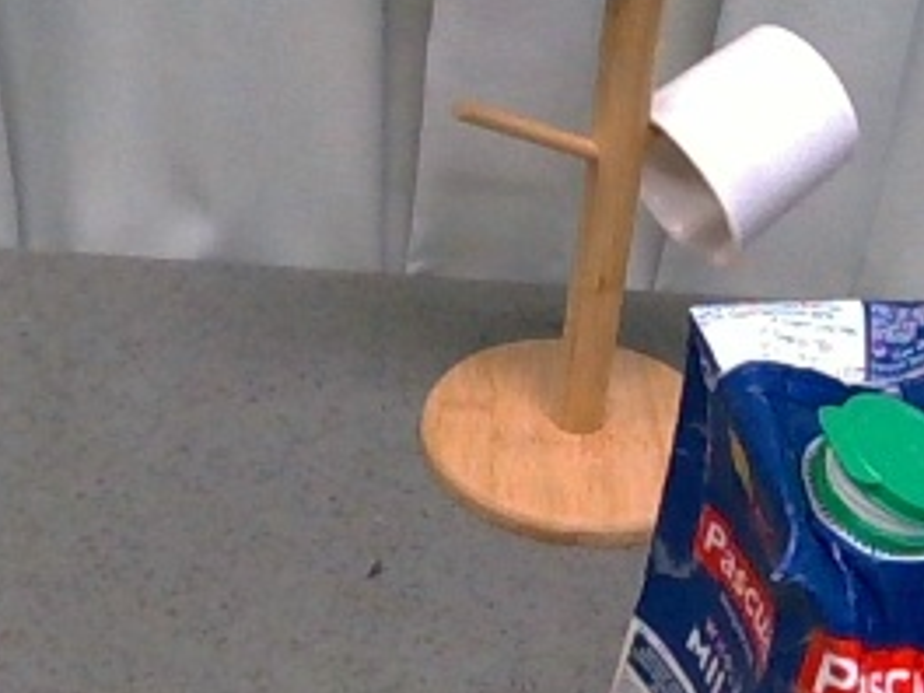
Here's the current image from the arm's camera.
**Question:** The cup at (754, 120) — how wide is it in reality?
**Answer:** around 86 mm

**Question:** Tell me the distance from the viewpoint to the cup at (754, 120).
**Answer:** around 507 mm

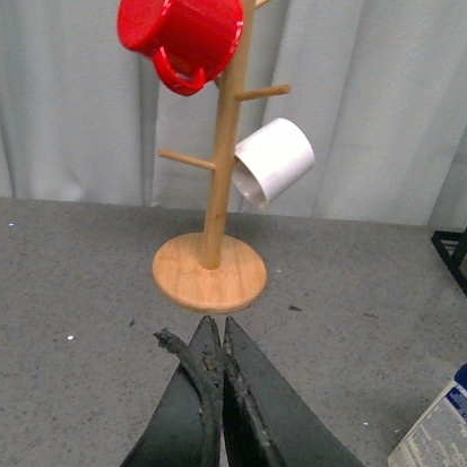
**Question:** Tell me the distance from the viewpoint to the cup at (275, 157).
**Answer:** around 431 mm

